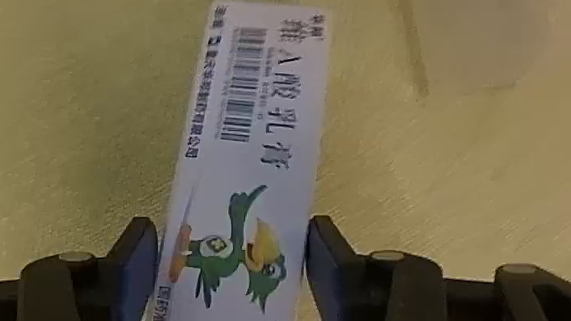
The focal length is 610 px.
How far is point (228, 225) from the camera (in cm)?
14.4
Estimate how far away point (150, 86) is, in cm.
21.5
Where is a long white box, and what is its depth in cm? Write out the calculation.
Position in the image: (249, 169)
Edges: (172, 191), (310, 212)
Apparent size = sqrt((310 - 172)^2 + (212 - 191)^2) = 140 px
Real size: about 3.5 cm
Depth = focal length * real size / apparent size = 610 * 3.5 / 140 = 15.2 cm
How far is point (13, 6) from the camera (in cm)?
22.3
